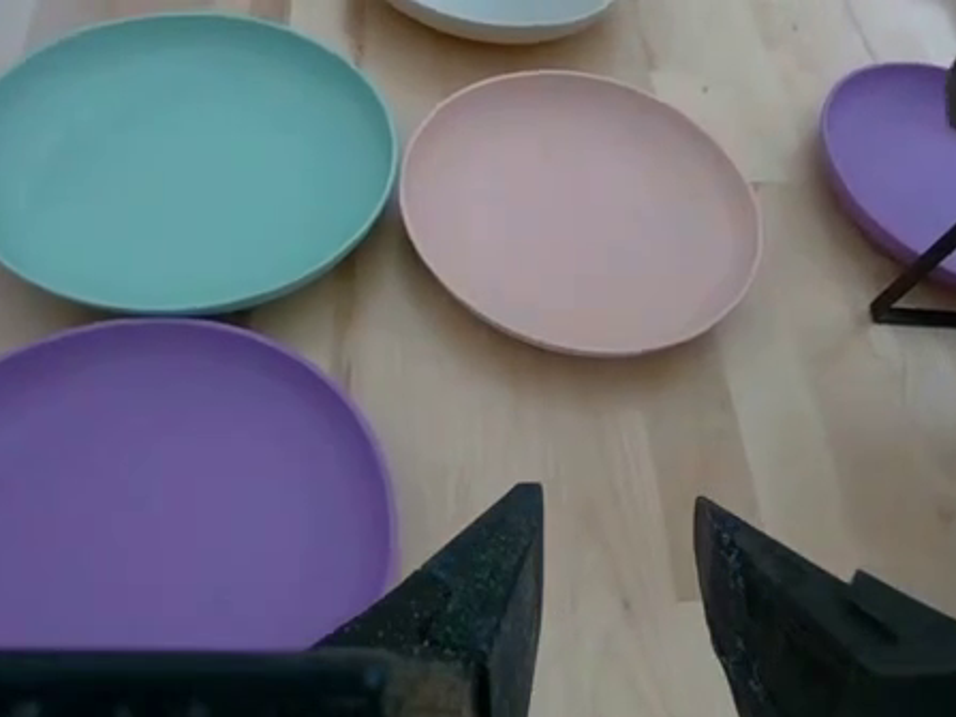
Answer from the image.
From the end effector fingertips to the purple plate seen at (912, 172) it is 44.3 centimeters.
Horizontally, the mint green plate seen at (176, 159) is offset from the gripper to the left.
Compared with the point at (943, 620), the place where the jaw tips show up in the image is higher.
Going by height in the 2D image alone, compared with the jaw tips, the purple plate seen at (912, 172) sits higher.
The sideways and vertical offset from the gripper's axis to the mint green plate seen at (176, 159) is 20.2 centimeters left and 4.2 centimeters up.
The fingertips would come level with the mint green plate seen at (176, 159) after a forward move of 28.5 centimeters.
